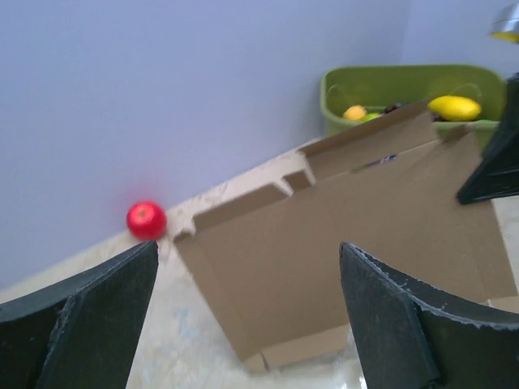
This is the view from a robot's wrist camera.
[INFO] end effector advance needed to reach the thin cardboard near (260, 255): 11 centimeters.
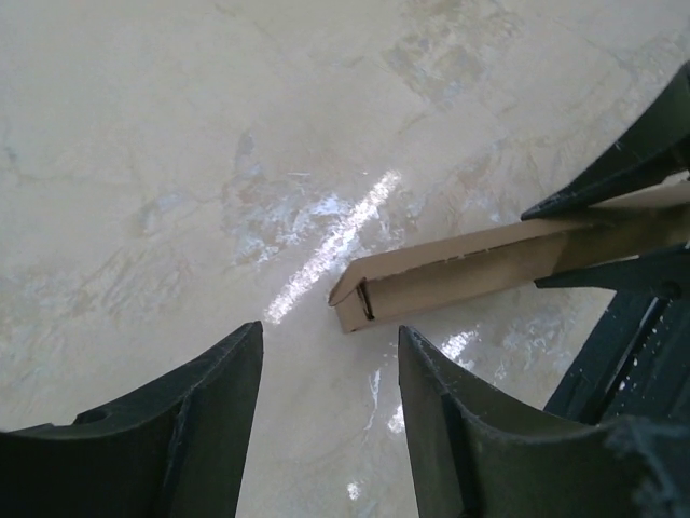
[INFO] end effector advance needed to reach the thin cardboard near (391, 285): 5 centimeters.
